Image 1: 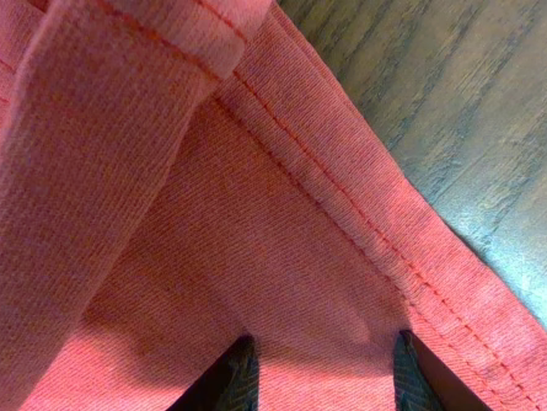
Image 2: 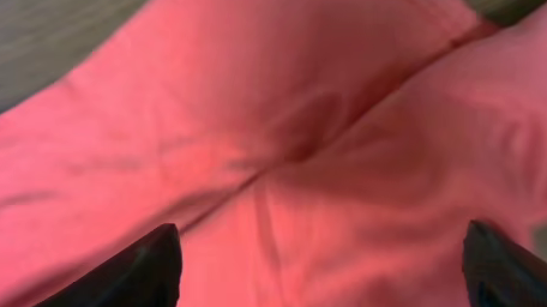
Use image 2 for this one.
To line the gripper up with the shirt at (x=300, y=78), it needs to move 1 centimeter to the left.
